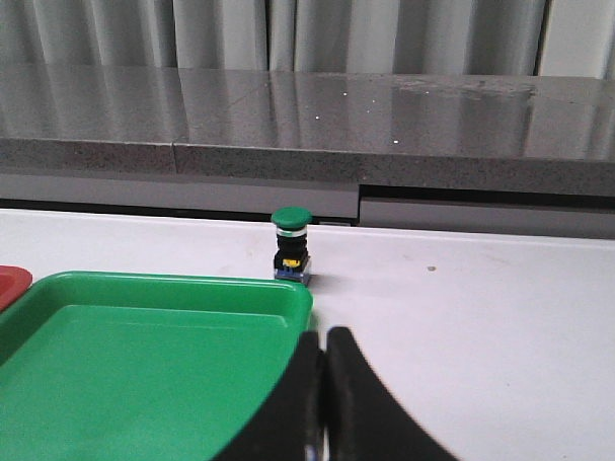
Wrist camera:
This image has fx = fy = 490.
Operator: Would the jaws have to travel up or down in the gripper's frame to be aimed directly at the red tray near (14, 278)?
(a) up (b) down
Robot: b
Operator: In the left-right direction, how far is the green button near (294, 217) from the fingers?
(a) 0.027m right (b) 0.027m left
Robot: b
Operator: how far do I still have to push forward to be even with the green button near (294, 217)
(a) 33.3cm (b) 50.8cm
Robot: a
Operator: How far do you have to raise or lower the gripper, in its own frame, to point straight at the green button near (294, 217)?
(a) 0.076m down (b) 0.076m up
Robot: a
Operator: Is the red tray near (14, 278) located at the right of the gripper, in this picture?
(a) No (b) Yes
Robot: a
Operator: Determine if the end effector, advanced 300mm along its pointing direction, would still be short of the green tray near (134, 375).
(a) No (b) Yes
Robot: a
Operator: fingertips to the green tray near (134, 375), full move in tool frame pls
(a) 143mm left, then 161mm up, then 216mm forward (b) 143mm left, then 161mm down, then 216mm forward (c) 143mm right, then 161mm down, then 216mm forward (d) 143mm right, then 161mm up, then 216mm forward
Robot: b
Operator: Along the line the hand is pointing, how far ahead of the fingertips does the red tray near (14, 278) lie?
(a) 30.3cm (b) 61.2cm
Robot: a
